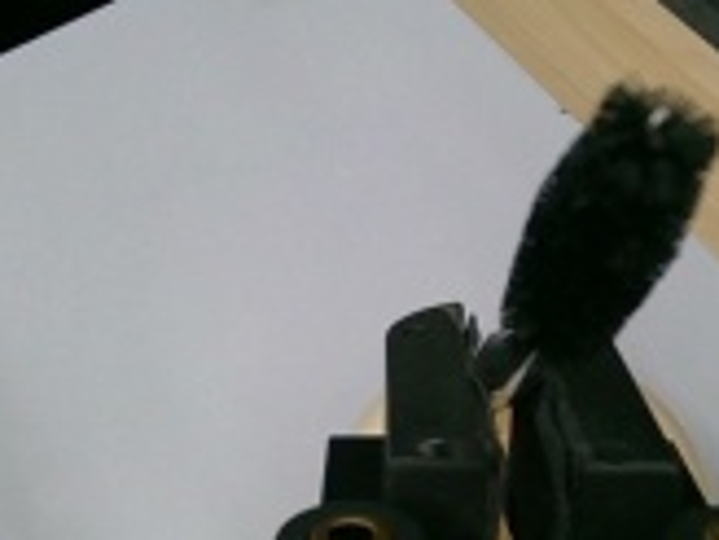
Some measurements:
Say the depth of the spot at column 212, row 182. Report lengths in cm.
44.2
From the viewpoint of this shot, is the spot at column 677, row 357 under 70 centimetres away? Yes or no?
Yes.
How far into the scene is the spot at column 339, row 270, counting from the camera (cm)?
40.8
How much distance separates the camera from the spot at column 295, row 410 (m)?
0.373
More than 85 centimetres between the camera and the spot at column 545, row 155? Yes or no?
No.
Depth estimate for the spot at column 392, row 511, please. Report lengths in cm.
7.3
